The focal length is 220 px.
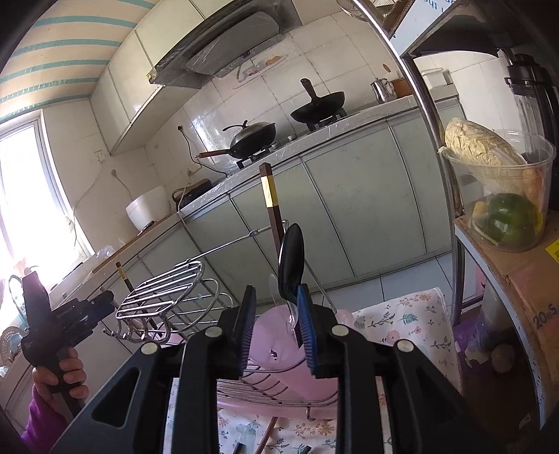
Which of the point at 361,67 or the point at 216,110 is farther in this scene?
the point at 216,110

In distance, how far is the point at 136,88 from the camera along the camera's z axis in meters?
0.951

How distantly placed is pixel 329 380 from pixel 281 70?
1538mm

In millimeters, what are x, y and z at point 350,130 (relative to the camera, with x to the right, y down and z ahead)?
(278, -411, 720)

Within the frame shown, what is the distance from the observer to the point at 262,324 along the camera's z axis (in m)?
0.180

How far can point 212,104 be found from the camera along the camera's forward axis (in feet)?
4.298

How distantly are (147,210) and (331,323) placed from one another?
138.7cm

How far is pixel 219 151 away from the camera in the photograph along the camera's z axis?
1032 mm

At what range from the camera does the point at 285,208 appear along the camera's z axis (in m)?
0.967

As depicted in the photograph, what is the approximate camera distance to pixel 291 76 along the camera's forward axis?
1104 mm

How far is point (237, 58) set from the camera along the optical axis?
106.5cm

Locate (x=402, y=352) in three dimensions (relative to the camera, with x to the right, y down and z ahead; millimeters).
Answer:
(46, 43, 62)

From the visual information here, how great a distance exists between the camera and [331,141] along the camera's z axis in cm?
77.2

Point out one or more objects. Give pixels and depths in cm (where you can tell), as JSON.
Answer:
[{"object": "wire tray", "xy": [164, 290]}, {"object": "loose chopstick", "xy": [266, 437]}, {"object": "black spoon", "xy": [291, 265], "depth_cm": 13.2}, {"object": "cup", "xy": [280, 349]}, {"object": "banded chopstick", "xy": [271, 199], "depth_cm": 15.2}]

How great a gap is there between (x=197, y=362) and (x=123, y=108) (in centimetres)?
177.3

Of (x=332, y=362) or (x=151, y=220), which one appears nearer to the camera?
(x=332, y=362)

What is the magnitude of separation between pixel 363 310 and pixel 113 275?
936 millimetres

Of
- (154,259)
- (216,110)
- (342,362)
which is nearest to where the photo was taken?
(342,362)
